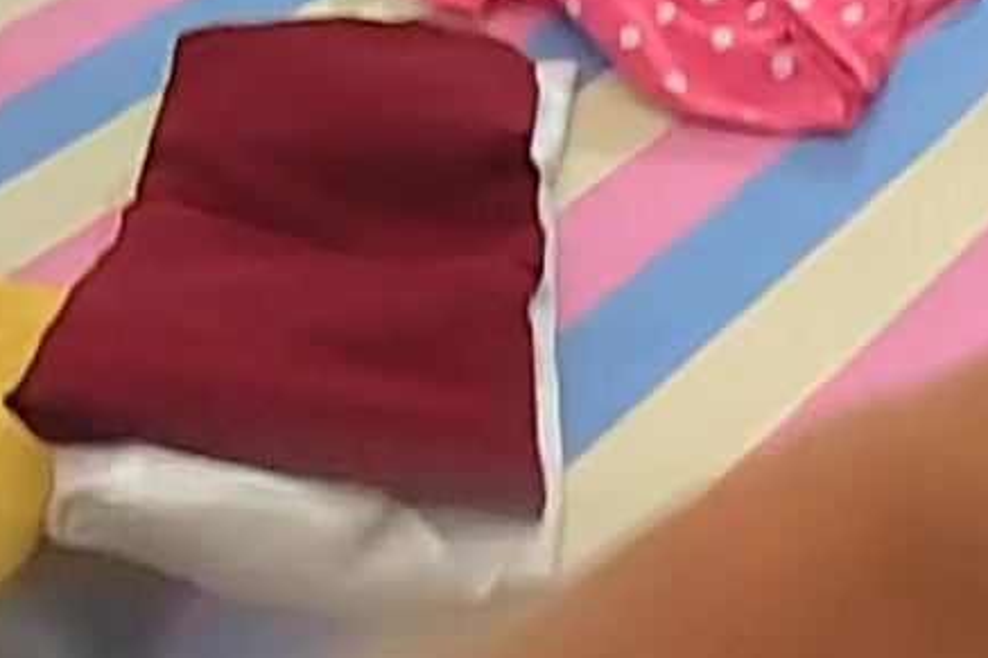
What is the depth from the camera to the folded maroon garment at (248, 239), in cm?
75.4
